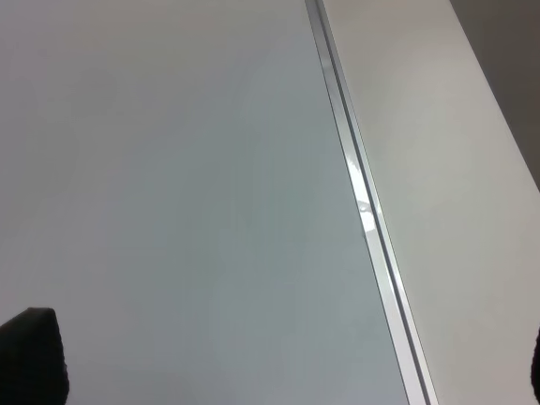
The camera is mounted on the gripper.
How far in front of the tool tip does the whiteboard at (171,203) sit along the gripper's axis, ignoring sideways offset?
Close to 325 millimetres.
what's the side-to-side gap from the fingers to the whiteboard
Best guess: 86 millimetres left.
